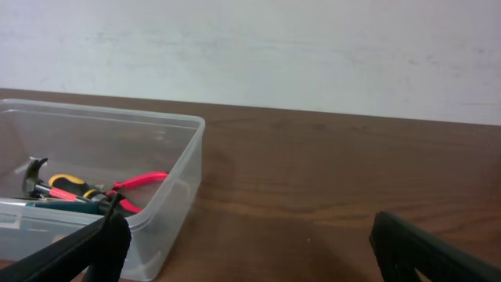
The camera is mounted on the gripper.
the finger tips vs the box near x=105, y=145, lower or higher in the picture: lower
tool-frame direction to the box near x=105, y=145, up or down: down
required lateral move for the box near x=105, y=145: left
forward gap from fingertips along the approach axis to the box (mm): 259
